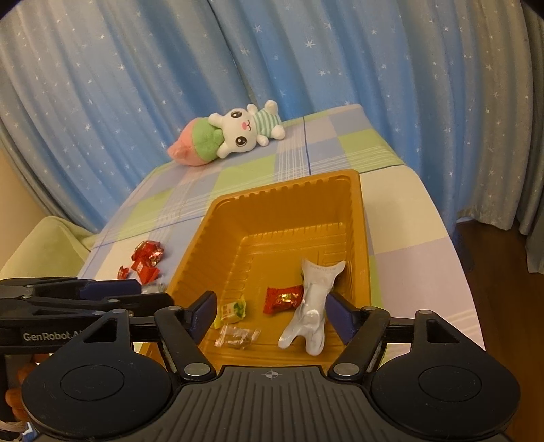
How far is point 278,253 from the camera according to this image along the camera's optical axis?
0.341 m

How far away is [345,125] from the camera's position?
22.02 inches

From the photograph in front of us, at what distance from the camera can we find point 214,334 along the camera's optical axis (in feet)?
0.918

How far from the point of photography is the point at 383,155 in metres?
0.411

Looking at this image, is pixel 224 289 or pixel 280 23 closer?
pixel 224 289

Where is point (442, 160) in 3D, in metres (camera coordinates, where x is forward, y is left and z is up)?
(0.756, -0.635, 0.275)

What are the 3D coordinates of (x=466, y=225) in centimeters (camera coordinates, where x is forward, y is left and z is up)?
(103.1, -100.7, 4.9)

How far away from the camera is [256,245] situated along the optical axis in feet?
1.209

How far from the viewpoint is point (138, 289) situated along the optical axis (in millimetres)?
197

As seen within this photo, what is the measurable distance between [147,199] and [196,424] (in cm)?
76.2

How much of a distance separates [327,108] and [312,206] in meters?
0.559

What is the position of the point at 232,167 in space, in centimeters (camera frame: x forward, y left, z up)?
(60.9, 9.5, 16.8)

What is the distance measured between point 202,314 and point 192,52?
0.814 m

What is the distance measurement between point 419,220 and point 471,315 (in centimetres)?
14.3

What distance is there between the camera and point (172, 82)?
2.441 ft

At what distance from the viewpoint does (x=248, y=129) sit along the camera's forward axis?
1.994 feet

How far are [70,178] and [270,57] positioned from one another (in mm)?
1183

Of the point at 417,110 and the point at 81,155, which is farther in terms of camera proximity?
the point at 81,155

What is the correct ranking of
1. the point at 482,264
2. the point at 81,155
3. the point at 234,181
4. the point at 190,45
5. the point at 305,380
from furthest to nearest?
1. the point at 81,155
2. the point at 482,264
3. the point at 190,45
4. the point at 234,181
5. the point at 305,380

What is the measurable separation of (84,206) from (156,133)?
76.7cm

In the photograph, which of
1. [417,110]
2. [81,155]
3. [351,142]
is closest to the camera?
[351,142]

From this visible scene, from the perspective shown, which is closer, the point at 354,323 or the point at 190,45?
the point at 354,323

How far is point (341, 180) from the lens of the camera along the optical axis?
1.009ft
